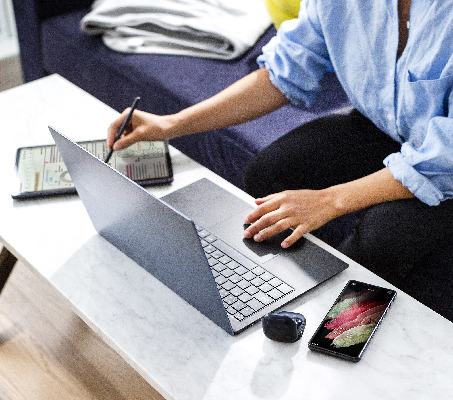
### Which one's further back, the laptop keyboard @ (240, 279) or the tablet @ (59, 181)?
the tablet

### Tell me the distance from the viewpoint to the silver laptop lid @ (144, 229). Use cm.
96.4 cm

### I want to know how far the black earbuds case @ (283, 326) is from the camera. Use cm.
93.7 cm

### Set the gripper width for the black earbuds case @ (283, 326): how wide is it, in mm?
54 mm

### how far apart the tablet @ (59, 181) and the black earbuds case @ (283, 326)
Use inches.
19.2 in

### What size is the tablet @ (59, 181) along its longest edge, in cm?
26.0 cm

